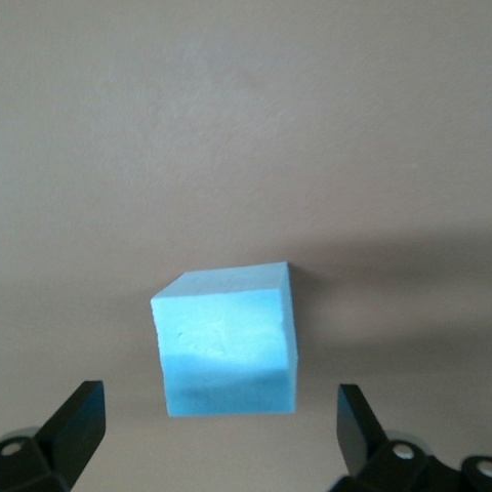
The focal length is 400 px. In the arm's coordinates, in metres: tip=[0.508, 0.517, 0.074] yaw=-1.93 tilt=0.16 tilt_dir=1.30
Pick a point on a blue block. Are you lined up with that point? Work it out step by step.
Blue block: at (223, 322)
Spot straight below the gripper: (228, 383)
Gap right in the image ≈ -0.001 m
Gap up in the image ≈ 0.028 m
Image right, in the arm's axes = (cos(yaw), sin(yaw)) = (cos(-1.93), sin(-1.93)) = (-0.352, -0.936)
Image up, in the arm's axes = (-sin(yaw), cos(yaw)) = (0.936, -0.352)
Move = gap right × image right + gap up × image up = -0.001 × (-0.352, -0.936) + 0.028 × (0.936, -0.352) = (0.027, -0.009) m
Target = tip + move = (0.508, 0.517) + (0.027, -0.009) = (0.535, 0.508) m
Length of the move = √(0.027² + (-0.009)²) = 0.028 m
Lined up (within 0.02 m)? 0.028 ≥ 0.02, so no
